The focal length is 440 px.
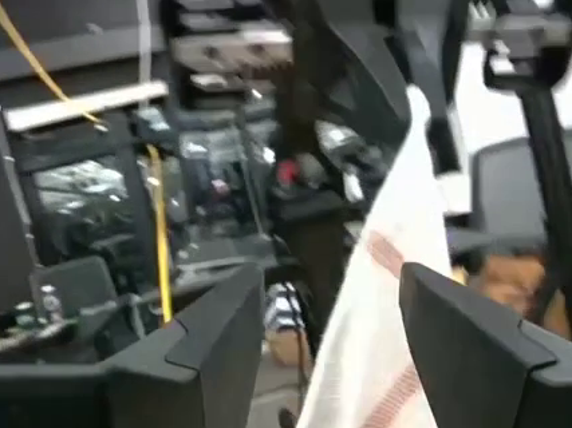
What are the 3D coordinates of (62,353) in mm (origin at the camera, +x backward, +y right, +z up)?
(-2292, -1181, -739)

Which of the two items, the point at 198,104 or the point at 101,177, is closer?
the point at 198,104

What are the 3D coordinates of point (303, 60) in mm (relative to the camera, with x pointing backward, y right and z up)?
(-175, 7, 62)

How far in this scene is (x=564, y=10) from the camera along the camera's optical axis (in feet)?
0.601

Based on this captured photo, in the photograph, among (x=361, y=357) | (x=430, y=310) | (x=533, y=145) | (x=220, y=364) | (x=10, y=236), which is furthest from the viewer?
(x=10, y=236)

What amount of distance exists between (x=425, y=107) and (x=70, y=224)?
3.130 metres

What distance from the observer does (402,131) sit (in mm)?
137

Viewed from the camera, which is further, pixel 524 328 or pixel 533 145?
pixel 533 145

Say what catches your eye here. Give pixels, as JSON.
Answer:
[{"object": "towel", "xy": [387, 313]}]

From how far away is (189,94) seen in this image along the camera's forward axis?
213 millimetres

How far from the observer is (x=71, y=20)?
3033 mm

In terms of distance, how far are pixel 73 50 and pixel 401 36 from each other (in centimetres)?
347.9

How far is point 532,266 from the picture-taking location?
1.244m

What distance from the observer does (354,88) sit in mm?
158

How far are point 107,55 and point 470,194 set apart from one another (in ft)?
8.915

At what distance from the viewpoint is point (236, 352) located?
0.066 m

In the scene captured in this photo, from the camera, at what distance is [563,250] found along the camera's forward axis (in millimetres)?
608

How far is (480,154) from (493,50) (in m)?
1.497
